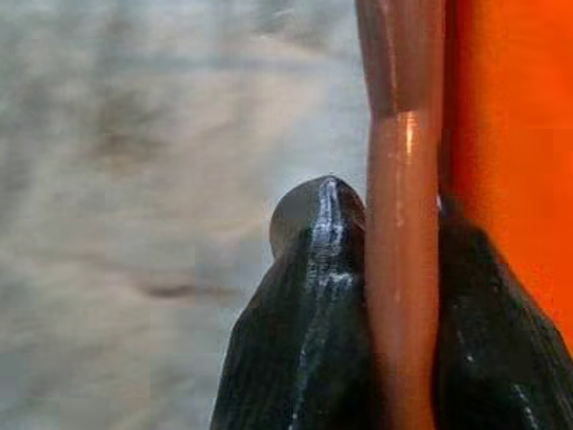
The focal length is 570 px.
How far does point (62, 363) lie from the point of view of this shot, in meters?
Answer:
That's 0.842 m.
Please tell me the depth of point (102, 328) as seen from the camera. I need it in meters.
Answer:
0.845 m, roughly.
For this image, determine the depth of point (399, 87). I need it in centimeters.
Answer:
I'd estimate 6.3 cm.
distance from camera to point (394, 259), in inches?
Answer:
Roughly 2.5 in from the viewpoint.
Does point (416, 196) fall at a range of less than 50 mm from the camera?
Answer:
no
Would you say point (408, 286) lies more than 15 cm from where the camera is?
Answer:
no
